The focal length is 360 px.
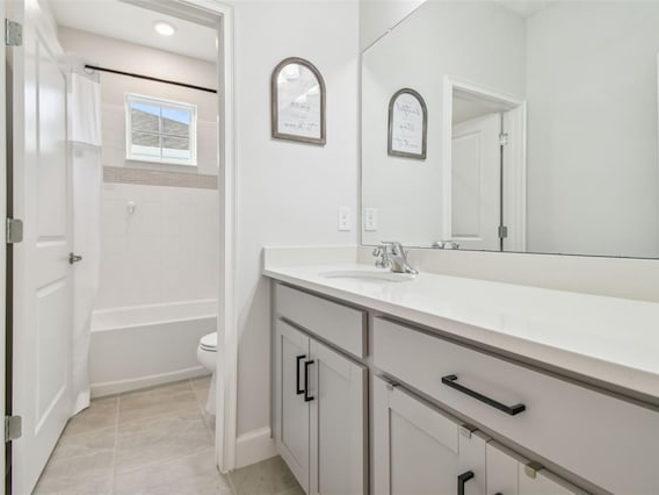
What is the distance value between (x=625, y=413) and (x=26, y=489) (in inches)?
73.8

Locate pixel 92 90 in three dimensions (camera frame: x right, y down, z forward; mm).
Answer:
(-1460, -969, 2225)

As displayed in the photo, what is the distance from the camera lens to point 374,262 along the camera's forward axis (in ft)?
5.78

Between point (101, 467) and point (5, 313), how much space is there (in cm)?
81

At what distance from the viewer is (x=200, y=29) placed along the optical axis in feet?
8.67

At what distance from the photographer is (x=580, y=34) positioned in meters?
0.95

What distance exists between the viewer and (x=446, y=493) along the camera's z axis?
0.71 m

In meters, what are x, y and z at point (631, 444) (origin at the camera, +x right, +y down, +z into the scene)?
(0.38, 0.25, 0.44)

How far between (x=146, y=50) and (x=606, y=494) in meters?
3.61

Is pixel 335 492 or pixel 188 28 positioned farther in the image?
pixel 188 28

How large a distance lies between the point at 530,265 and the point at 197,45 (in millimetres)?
2977

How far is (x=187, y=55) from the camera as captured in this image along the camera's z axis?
3048 millimetres

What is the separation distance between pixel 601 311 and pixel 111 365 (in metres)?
2.62

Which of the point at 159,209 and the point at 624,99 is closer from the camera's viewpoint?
the point at 624,99

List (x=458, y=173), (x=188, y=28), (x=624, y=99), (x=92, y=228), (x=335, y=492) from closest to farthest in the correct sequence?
(x=624, y=99)
(x=335, y=492)
(x=458, y=173)
(x=92, y=228)
(x=188, y=28)

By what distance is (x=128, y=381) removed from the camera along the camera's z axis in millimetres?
2360

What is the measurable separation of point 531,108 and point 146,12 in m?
2.56

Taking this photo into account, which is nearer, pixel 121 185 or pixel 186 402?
pixel 186 402

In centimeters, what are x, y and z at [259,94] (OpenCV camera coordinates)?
(-31, -69, 161)

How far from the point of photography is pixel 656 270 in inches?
31.7

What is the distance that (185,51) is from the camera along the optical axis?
2.98 m

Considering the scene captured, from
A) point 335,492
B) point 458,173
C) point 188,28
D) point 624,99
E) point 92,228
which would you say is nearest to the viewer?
point 624,99

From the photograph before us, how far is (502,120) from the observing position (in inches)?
45.6
